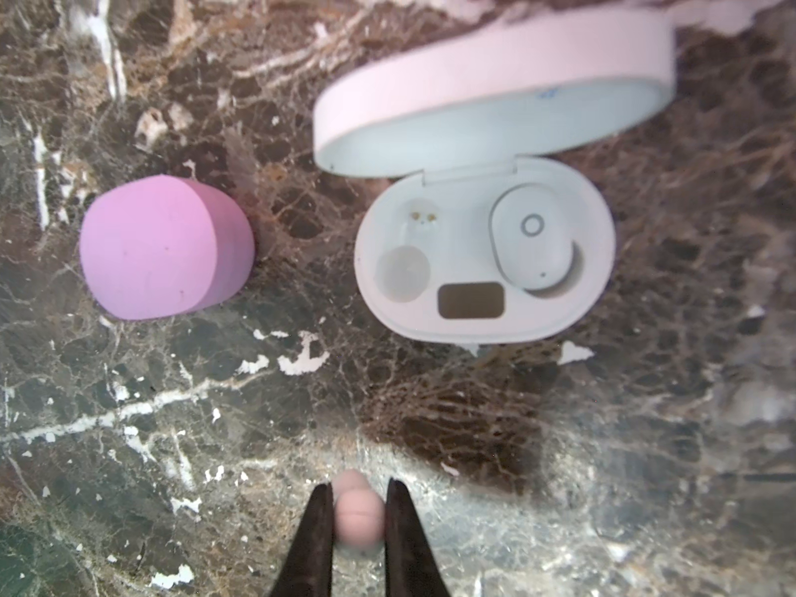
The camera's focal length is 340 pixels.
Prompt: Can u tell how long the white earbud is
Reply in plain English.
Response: It comes to about 2.2 centimetres.

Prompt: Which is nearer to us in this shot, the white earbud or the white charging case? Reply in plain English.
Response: The white charging case.

